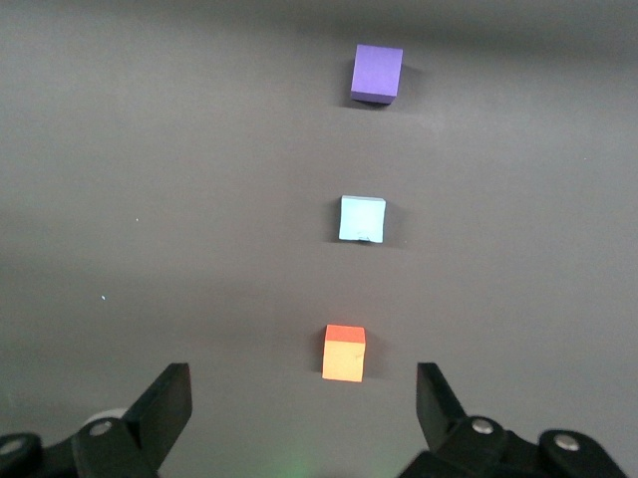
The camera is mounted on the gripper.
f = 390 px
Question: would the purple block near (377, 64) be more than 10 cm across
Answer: nope

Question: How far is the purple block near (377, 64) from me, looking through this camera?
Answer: approximately 50.0 cm

